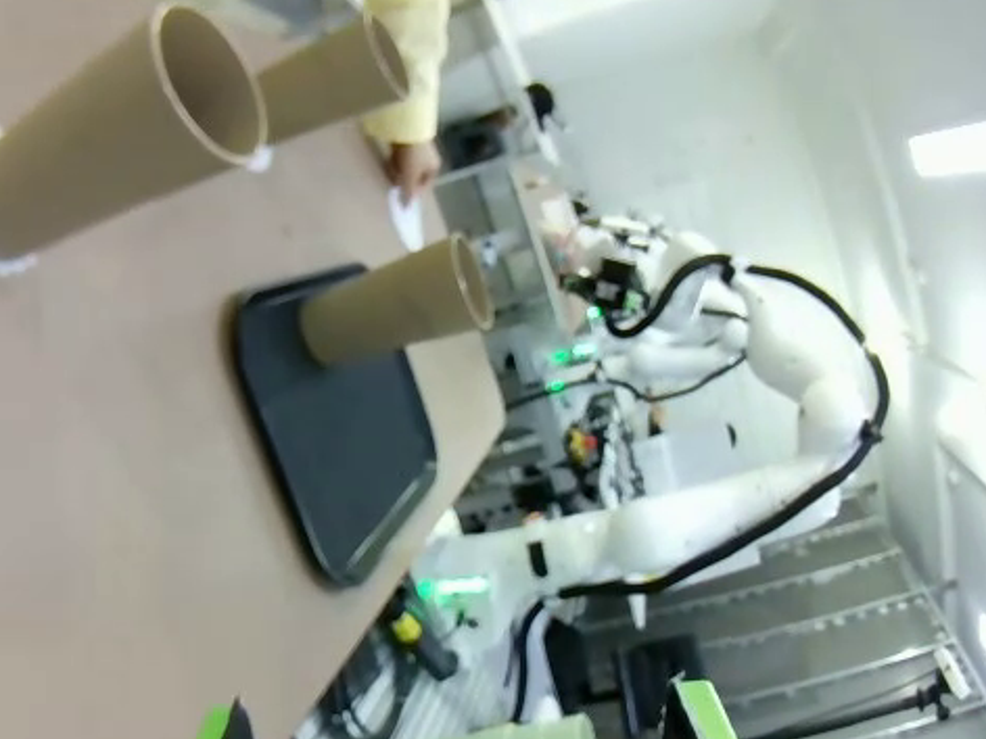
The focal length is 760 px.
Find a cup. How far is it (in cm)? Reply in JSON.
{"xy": [431, 295], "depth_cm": 62.0}
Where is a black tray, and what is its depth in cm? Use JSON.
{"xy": [343, 431], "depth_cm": 71.0}
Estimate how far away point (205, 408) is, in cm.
52.9
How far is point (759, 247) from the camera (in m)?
4.814
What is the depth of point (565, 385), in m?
2.393
